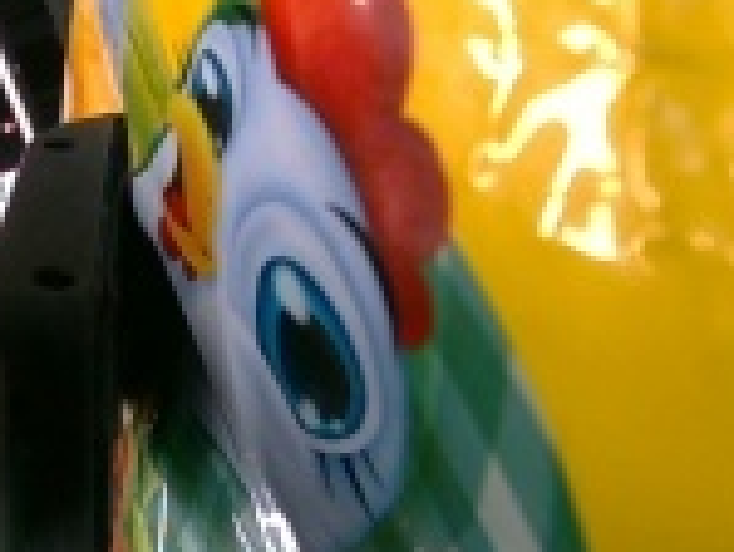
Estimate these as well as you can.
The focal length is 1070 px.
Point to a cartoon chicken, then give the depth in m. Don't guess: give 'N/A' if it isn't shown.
(307, 263), 0.076 meters

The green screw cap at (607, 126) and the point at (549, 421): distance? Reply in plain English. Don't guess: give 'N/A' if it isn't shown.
N/A

